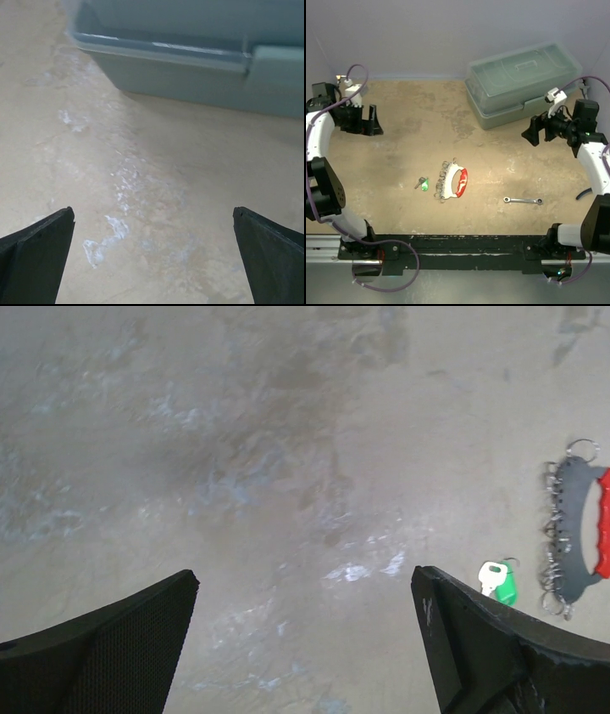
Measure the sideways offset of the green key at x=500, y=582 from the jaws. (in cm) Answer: right 17.4 cm
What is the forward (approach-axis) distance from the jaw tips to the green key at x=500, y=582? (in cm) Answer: approximately 10.3 cm
